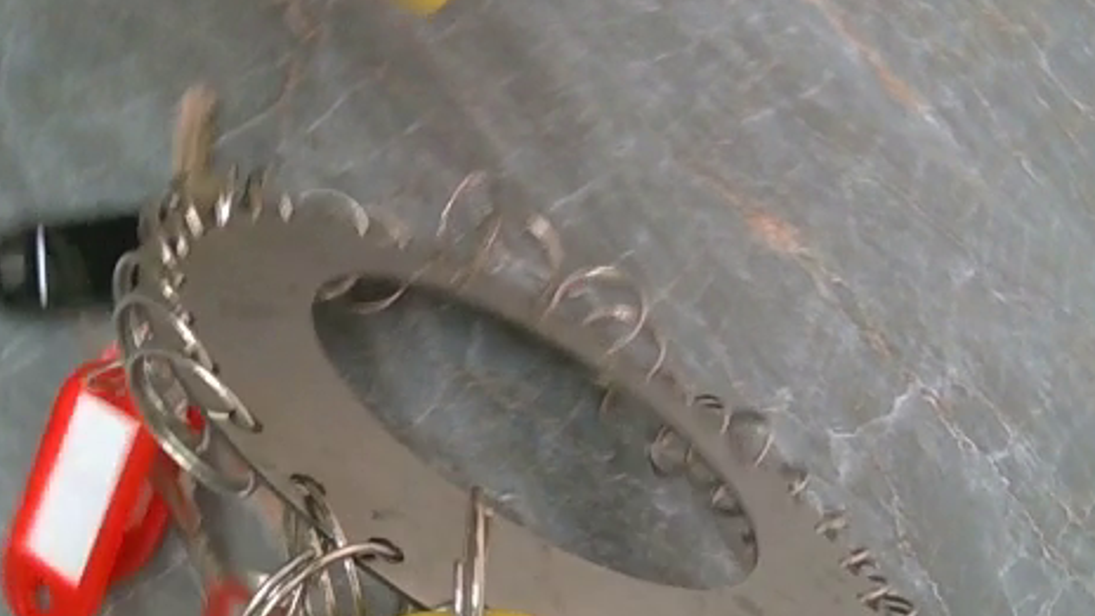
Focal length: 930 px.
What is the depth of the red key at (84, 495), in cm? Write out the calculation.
Physical span ≈ 2.6 cm
Edge pixels: (29, 476), (167, 525)
Span in pixels = √((167 − 29)² + (525 − 476)²) = 146 px
Distance from the camera = focal length × physical span ÷ span in pixels = 930 × 2.6 ÷ 146 = 16.6 cm
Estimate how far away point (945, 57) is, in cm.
35.0
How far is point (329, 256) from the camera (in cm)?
19.5
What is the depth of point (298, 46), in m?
0.231
